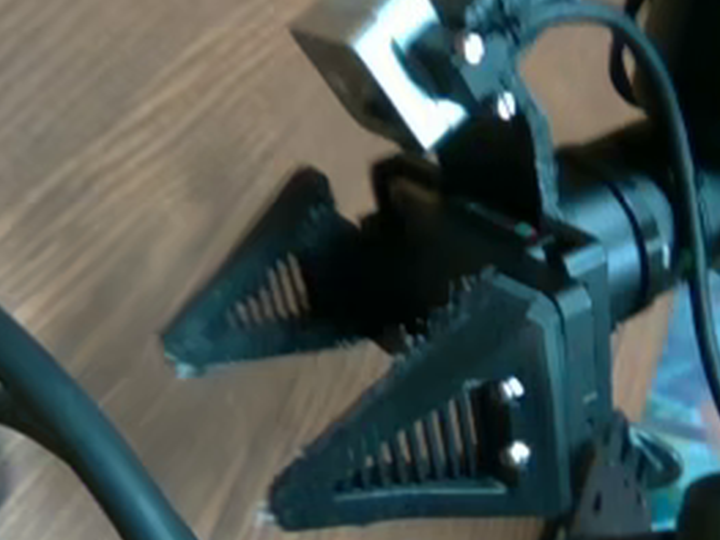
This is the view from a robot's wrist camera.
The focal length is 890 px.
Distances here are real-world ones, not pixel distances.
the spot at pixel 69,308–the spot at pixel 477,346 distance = 25.4 centimeters
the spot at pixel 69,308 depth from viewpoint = 41.0 centimeters
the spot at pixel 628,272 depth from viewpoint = 27.5 centimeters
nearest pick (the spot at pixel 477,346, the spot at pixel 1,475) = the spot at pixel 477,346
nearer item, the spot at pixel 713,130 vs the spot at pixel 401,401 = the spot at pixel 401,401
